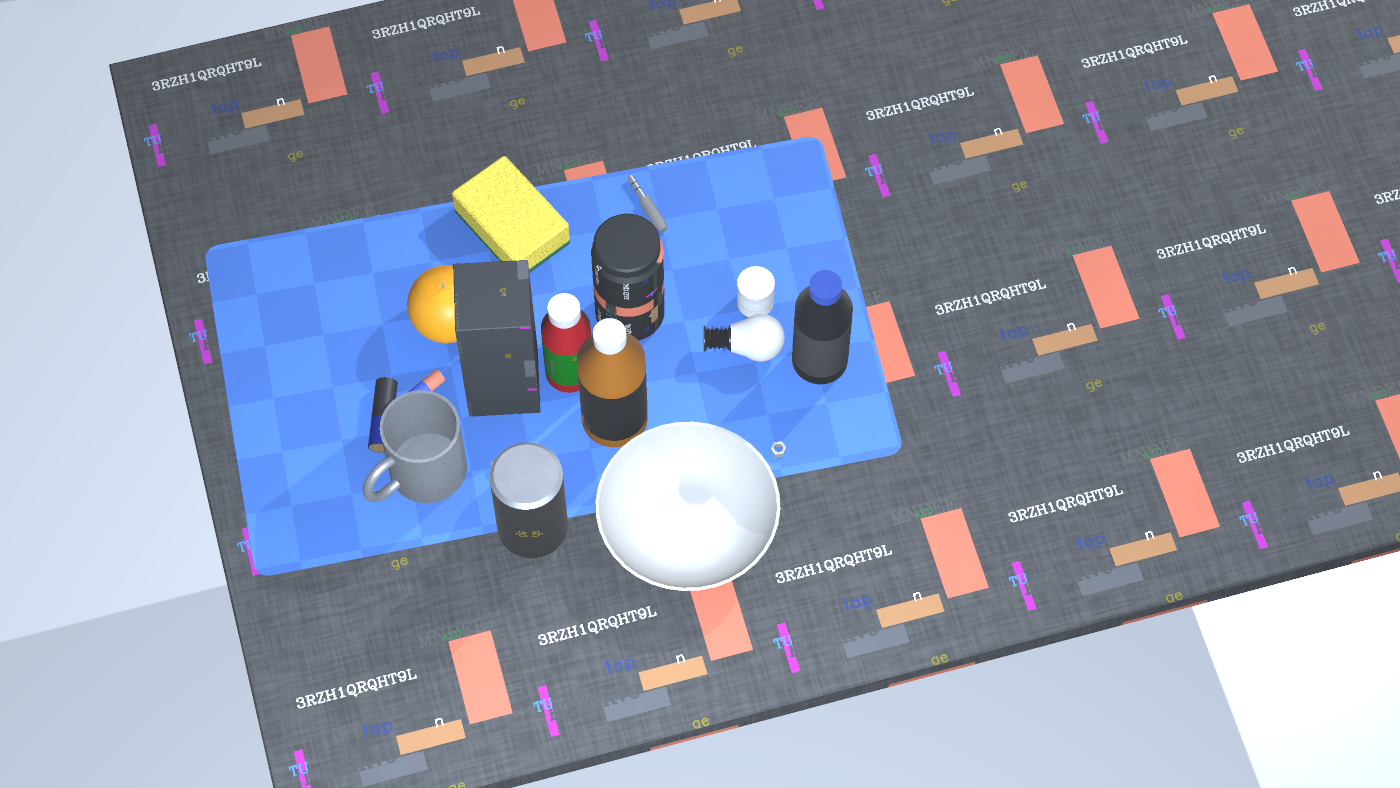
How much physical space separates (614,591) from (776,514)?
16.6cm

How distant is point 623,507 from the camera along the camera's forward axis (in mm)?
2780

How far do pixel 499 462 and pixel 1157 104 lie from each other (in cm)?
78.9

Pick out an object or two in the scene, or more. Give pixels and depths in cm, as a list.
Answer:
- bottle (612, 384): 270.8 cm

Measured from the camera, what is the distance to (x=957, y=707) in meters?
3.612

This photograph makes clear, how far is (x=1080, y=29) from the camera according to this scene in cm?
302.6

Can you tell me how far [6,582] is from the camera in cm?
368.4

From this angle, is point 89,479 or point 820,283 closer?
point 820,283

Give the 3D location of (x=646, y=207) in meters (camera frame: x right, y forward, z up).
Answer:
(-0.052, 2.924, 0.183)

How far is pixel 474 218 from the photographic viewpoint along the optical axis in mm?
2889

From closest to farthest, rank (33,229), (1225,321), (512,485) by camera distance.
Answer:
(512,485), (1225,321), (33,229)

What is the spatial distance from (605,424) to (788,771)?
924 millimetres

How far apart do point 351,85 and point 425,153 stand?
11.1 cm

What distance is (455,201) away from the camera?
2907 millimetres

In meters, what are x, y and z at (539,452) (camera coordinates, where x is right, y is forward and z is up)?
(-0.144, 2.686, -0.053)

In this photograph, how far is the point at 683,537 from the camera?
109.38 inches

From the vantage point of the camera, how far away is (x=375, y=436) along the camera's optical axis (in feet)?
9.204

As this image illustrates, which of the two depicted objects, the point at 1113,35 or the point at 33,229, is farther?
the point at 33,229
